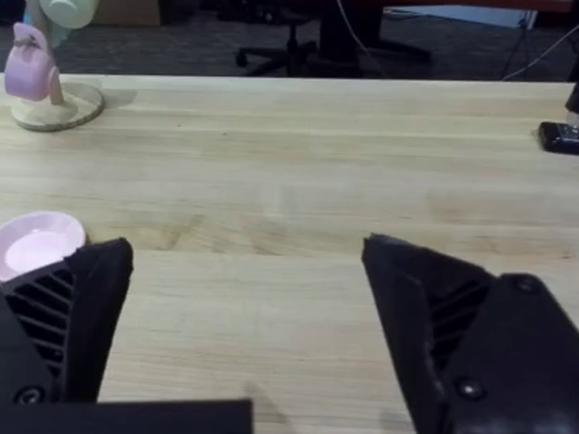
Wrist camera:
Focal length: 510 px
Say the depth of the spot at (503, 39). Round it.

2.9 meters.

Depth reading at the spot at (415, 234)? Round it.

0.4 meters.

Estimate the depth separation of the spot at (199, 53) relative to the spot at (450, 201). Round it.

2.3 meters.

Need depth of the spot at (128, 220) from the camera. Round it.

0.4 meters.

What's the camera's distance to the spot at (450, 61)? Round it.

2.6 meters.

